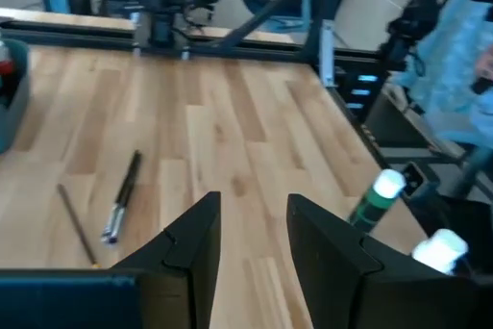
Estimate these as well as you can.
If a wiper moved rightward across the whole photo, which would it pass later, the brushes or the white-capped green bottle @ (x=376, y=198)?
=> the white-capped green bottle
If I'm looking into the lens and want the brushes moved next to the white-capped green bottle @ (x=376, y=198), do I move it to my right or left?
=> left
